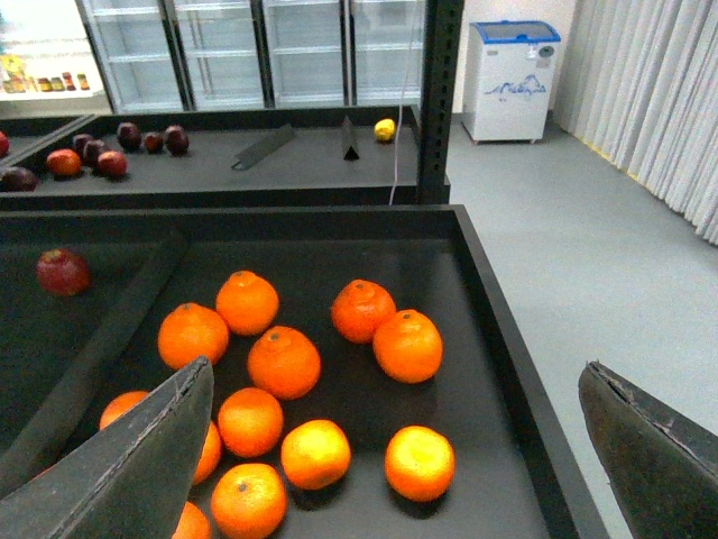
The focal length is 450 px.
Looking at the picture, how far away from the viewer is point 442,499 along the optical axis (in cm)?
48.8

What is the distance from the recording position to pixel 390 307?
675mm

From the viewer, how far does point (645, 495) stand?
80mm

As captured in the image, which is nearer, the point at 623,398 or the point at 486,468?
the point at 623,398

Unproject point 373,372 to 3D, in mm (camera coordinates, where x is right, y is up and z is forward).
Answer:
(20, -141, 650)

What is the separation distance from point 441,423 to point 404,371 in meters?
0.08

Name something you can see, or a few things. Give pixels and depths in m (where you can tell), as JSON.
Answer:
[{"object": "small yellow fruit", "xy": [384, 128]}, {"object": "black post", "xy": [436, 101], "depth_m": 0.852}]

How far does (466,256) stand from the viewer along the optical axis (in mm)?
842

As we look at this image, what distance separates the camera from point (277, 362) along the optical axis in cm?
57.7

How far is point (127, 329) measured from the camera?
2.361ft

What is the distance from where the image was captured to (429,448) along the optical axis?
0.48 meters

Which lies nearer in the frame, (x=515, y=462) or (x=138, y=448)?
(x=138, y=448)

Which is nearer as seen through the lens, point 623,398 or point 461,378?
point 623,398

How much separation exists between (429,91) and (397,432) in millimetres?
625

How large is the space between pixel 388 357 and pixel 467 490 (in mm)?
186

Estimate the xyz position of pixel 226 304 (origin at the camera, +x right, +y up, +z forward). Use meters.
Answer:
(-0.206, -0.046, 0.689)

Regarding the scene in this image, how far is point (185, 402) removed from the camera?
0.09m

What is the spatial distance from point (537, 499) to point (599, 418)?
1.529 ft
